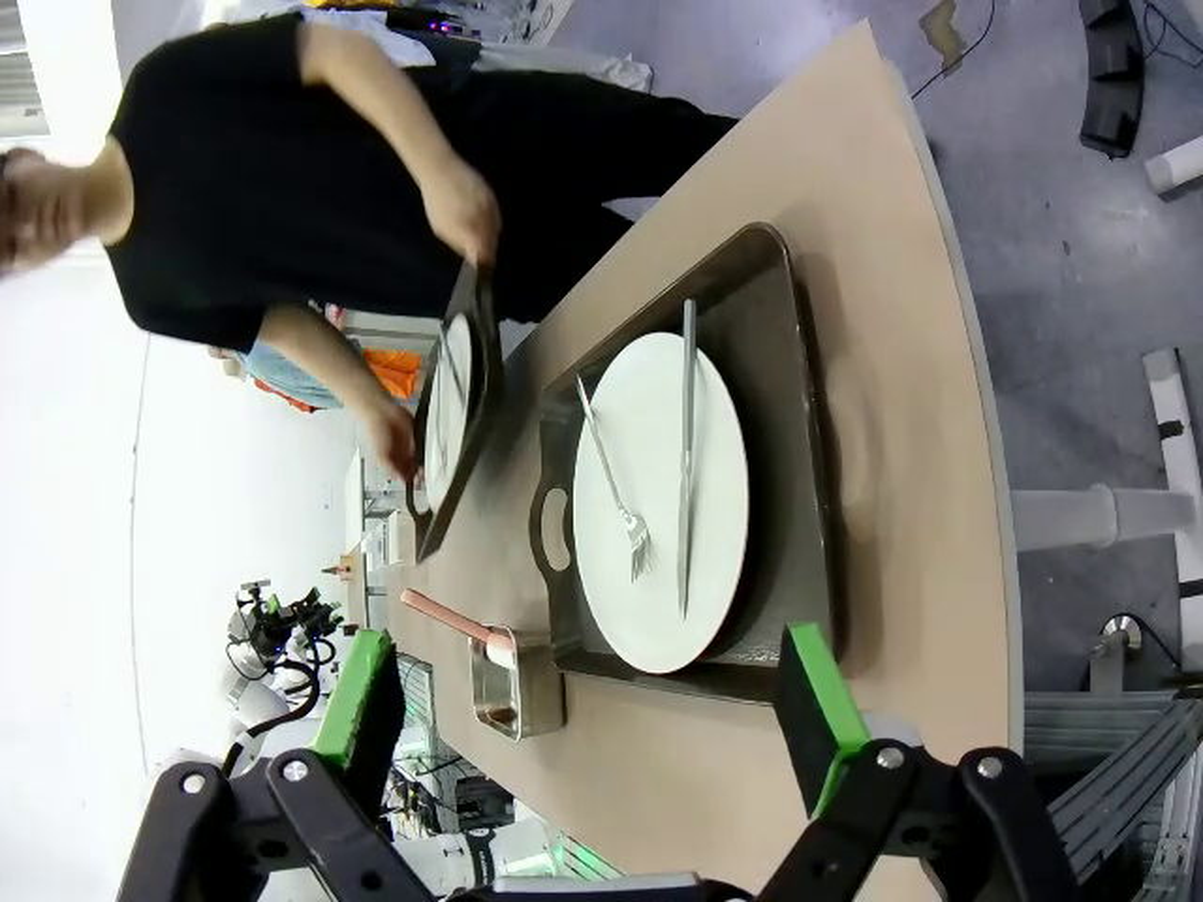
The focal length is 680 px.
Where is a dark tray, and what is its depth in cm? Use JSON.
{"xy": [754, 311], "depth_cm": 44.0}
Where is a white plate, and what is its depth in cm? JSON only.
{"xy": [636, 399], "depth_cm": 55.1}
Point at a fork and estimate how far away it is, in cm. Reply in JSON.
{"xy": [636, 530], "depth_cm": 54.6}
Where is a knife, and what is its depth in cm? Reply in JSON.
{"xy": [690, 305], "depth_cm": 46.2}
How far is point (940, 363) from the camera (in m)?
0.309
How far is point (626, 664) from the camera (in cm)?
57.0
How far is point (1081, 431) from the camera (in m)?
0.941
